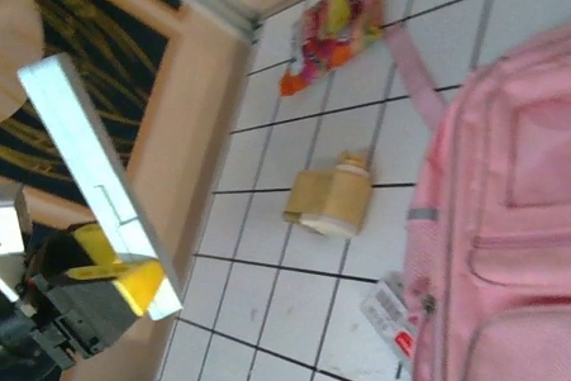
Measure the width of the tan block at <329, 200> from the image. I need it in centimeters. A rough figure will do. about 9 centimeters
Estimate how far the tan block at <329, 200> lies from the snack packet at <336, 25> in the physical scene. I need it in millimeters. about 249 millimeters
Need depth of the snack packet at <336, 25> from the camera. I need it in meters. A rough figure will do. about 0.60 meters
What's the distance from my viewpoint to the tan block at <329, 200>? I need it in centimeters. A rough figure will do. about 50 centimeters
